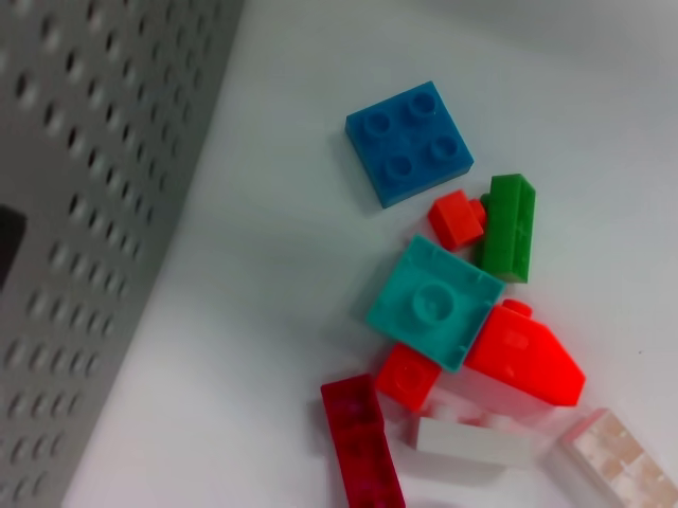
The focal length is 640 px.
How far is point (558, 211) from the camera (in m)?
0.209
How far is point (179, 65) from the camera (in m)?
0.161
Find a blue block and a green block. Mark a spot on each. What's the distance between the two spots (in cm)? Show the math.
Blue block: pixel (410, 147), depth ≈ 20.2 cm
Green block: pixel (510, 203), depth ≈ 19.4 cm
Difference across the image ≈ 3.4 cm
Depth difference = 20.2 − 19.4 = 0.8 cm
Total distance = √(difference across the image² + depth difference²) = √(3.4² + 0.8²) = 3.5 cm
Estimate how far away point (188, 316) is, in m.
0.198
